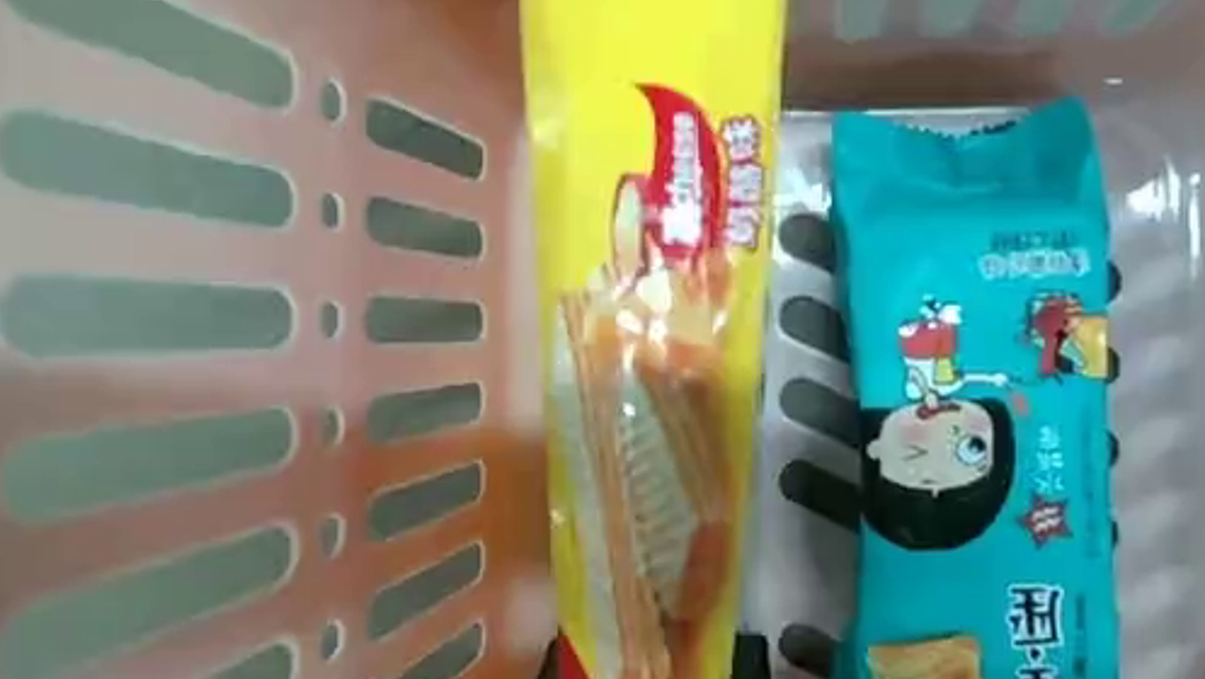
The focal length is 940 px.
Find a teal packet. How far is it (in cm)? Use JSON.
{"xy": [973, 270], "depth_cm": 17.1}
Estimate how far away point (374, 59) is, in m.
0.15
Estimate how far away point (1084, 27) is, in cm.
17.8
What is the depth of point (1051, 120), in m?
0.18
